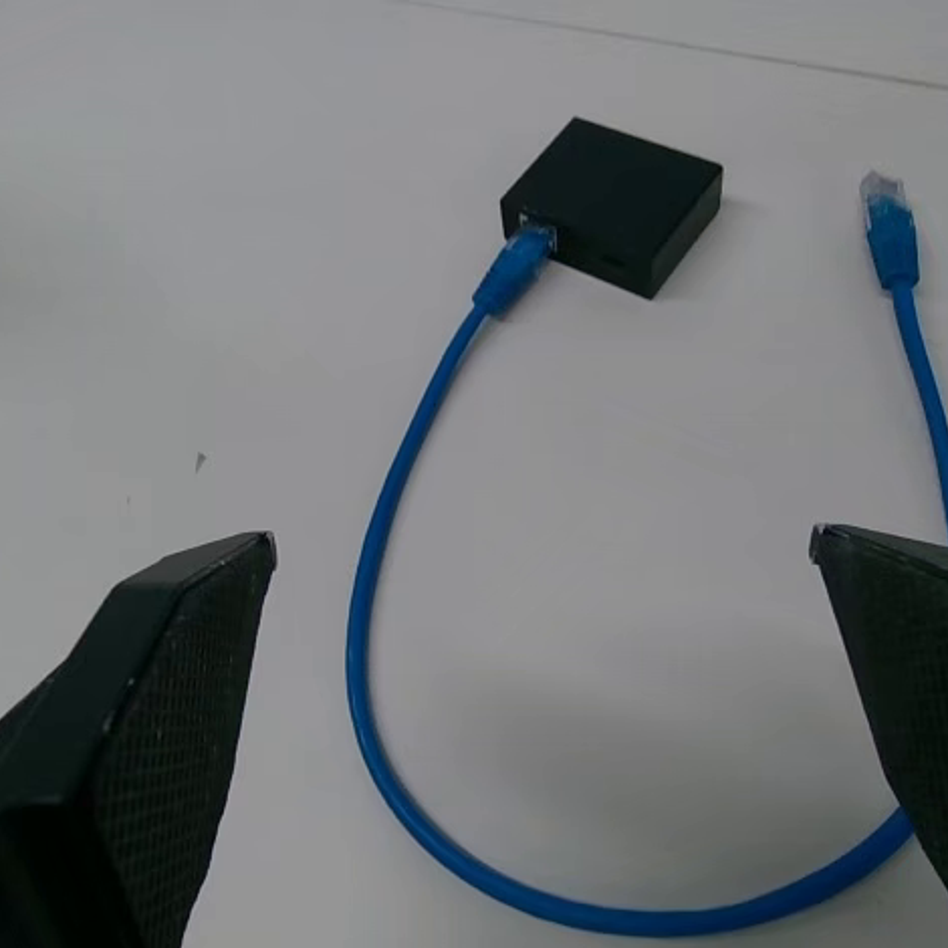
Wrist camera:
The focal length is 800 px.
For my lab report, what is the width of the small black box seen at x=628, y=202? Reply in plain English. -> Width-wise, the small black box seen at x=628, y=202 comes in at 61 millimetres.
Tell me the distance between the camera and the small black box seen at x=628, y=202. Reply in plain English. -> The range from the camera to the small black box seen at x=628, y=202 is 257 millimetres.
